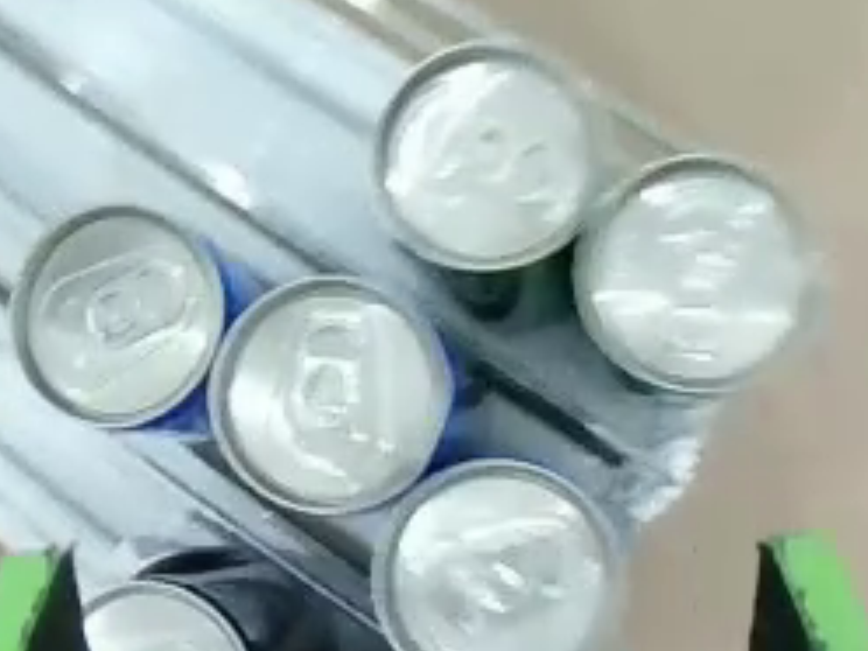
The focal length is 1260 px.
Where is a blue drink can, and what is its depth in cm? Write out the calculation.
Pixel: (124, 306)
Opposite edges: (87, 417), (164, 218)
Apparent size = sqrt((164 - 87)**2 + (417 - 218)**2) = 213 px
Physical size ~ 4.9 cm
Distance from the camera = focal length * physical size / apparent size = 1260 * 4.9 / 213 = 29.0 cm
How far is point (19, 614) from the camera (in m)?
0.121
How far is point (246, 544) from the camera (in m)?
0.394
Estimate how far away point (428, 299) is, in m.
0.407
